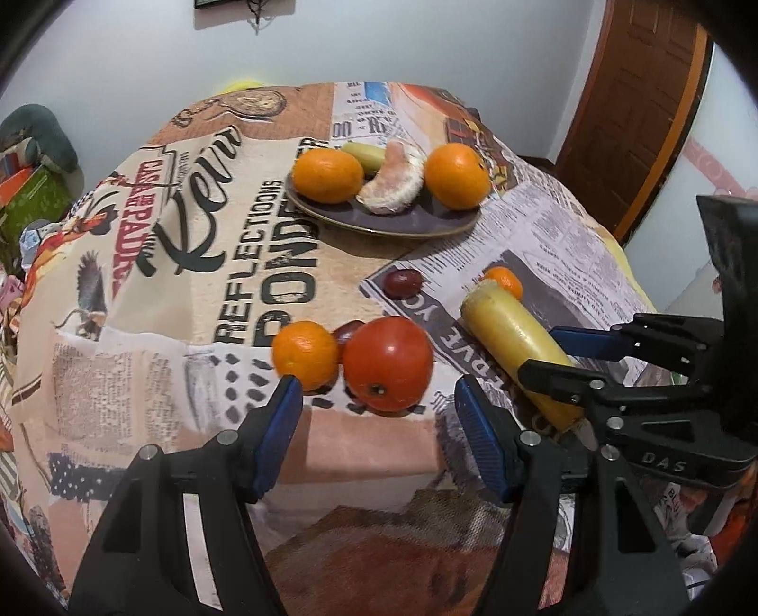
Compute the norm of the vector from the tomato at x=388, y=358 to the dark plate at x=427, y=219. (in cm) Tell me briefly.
Between the tomato at x=388, y=358 and the dark plate at x=427, y=219, the distance is 17.4 cm.
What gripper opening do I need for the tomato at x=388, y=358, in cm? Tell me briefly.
Measured across, the tomato at x=388, y=358 comes to 4.4 cm.
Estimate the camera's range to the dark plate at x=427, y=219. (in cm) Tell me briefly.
In camera coordinates, the dark plate at x=427, y=219 has a depth of 26.4 cm.
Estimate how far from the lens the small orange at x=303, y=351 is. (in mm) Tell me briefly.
Measured from the camera, the small orange at x=303, y=351 is 142 mm away.
